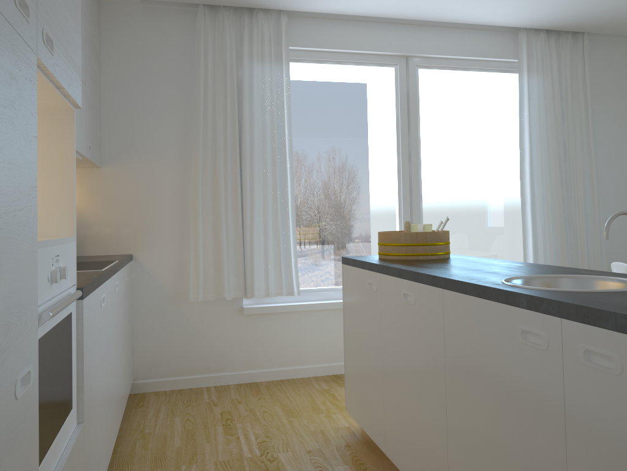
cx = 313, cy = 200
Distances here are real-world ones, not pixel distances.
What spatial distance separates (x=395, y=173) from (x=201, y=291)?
1762mm

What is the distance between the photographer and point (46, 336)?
4.54 ft

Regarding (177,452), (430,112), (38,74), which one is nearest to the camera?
(38,74)

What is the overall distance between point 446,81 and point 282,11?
1465 millimetres

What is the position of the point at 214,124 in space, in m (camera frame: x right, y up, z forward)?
(-0.70, 0.55, 3.86)

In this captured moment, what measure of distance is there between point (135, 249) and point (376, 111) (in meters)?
2.11

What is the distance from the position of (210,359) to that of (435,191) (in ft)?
7.15

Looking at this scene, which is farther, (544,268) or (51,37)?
(544,268)

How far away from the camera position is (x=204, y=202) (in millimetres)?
3821

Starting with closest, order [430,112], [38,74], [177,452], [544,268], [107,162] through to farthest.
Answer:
[38,74], [544,268], [177,452], [107,162], [430,112]

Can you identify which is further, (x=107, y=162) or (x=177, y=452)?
(x=107, y=162)

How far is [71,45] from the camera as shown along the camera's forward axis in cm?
166

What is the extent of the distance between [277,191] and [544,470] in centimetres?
278

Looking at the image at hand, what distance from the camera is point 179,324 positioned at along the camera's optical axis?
381 cm

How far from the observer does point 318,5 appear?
12.9 feet

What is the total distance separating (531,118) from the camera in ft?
14.9

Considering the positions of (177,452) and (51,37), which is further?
(177,452)

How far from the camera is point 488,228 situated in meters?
4.53

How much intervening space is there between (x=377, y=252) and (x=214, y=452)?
2045 mm

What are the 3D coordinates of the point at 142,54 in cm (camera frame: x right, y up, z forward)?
(-121, 103, 382)

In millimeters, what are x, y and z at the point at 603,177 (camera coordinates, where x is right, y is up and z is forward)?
(2524, 206, 4718)

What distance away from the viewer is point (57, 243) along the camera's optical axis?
5.01 feet

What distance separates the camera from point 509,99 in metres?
4.63
